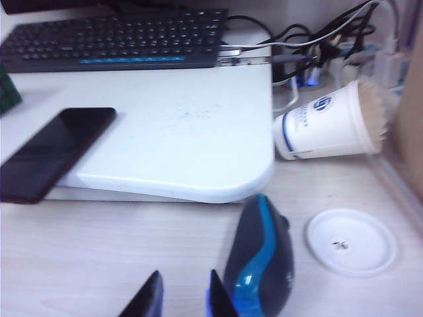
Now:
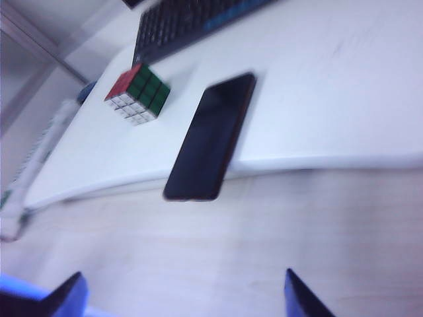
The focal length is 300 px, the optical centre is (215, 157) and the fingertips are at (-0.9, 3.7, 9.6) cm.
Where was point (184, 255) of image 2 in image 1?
out of view
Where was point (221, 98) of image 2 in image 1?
[74, 119]
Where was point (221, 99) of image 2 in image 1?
[74, 120]
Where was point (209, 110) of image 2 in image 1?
[59, 127]
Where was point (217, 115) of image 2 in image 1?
[66, 133]
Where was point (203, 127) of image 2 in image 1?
[47, 139]
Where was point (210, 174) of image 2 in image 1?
[41, 179]
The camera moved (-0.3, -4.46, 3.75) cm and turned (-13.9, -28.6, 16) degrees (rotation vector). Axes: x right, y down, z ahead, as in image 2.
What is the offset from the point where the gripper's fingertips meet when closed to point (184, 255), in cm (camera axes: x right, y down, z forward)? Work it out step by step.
In image 1: out of view, so can't triangulate
Depth ≈ 32.9 cm
Right of the camera = (x - centre x) · depth / focal length = (184 - 215) · 32.9 / 300 = -3.4 cm
Down from the camera = (y - centre y) · depth / focal length = (255 - 157) · 32.9 / 300 = 10.7 cm
From the fingertips = (right, down, depth) - fingertips = (-3.4, 10.7, 32.9) - (-0.9, 3.7, 9.6) = (-2.5, 7.0, 23.3) cm
Between the fingers? no
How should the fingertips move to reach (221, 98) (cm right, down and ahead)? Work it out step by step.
In image 1: (74, 119)
Lens distortion: small
With the camera's turn undone = (74, 119) rotated by (13.9, 28.6, -16) degrees = (215, 68)
Parallax in y = 68 - 98 = -30 px
Pixels from centre = 68 - 157 = -89 px
Depth = (focal length · move down - pixels from centre · move ahead) / parallax = (300 · (-4.46) - (-89) · 3.75) / (-30) = (-1338 - (-333.75)) / (-30) = -1004.25 / (-30) = 33.5 cm
Right of the camera = (x - centre x) · depth / focal length = (221 - 215) · 33.5 / 300 = 0.7 cm
Down from the camera = (y - centre y) · depth / focal length = (98 - 157) · 33.5 / 300 = -6.6 cm
From the fingertips = (right, down, depth) - fingertips = (0.7, -6.6, 33.5) - (-0.9, 3.7, 9.6) = (1.6, -10.3, 23.9) cm
Between the fingers? no
